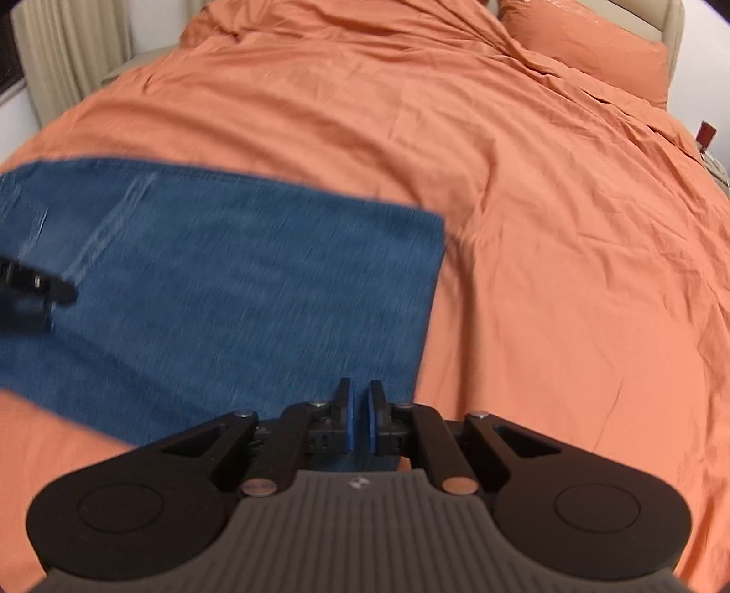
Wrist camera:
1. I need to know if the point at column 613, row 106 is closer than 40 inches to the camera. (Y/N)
Y
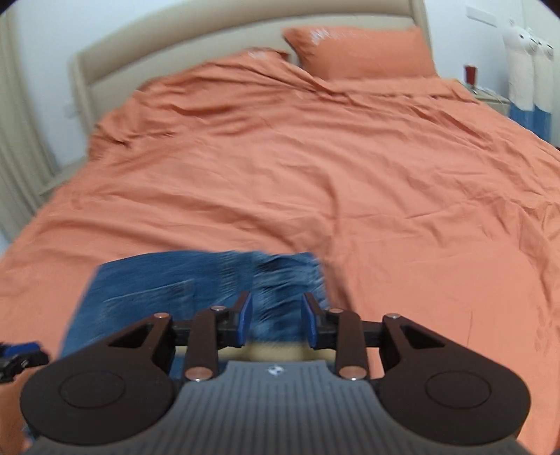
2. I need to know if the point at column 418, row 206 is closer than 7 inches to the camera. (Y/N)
N
